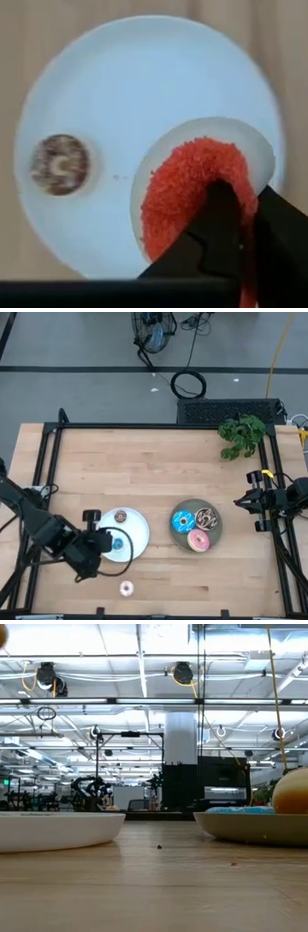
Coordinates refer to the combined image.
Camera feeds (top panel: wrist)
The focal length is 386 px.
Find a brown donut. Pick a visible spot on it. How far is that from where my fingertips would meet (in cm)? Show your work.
Where the fingertips would meet: pixel (236, 193), depth ~ 11.0 cm
Brown donut: pixel (61, 163), depth ~ 28.8 cm
Ahead = object depth - fingertip depth = 28.8 - 11.0 = 17.8 cm
Right of the fingertips ~ -11.4 cm
Down from the fingertips ~ 0.9 cm
Total distance = sqrt(ahead**2 + right**2 + down**2) = sqrt(17.8**2 + (-11.4)**2 + 0.9**2) = 21.2 cm
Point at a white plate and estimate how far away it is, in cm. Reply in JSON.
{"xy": [116, 64], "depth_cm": 30.3}
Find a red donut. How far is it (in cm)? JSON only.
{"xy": [180, 188], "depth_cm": 10.1}
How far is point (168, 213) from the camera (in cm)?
10.1
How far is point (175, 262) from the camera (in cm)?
6.2
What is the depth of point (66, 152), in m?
0.289
